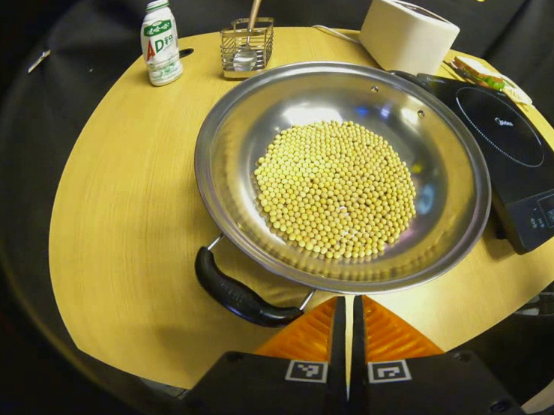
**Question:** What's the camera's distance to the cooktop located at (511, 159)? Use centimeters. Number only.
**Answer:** 20.2

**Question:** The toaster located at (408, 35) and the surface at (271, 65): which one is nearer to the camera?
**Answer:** toaster located at (408, 35)

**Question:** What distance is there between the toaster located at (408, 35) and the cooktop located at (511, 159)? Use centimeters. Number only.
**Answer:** 29.0

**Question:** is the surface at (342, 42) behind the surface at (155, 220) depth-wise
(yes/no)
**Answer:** yes

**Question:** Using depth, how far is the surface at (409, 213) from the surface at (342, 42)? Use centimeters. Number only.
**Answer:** 51.7

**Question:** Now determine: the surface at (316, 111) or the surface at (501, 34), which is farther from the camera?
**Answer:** surface at (501, 34)

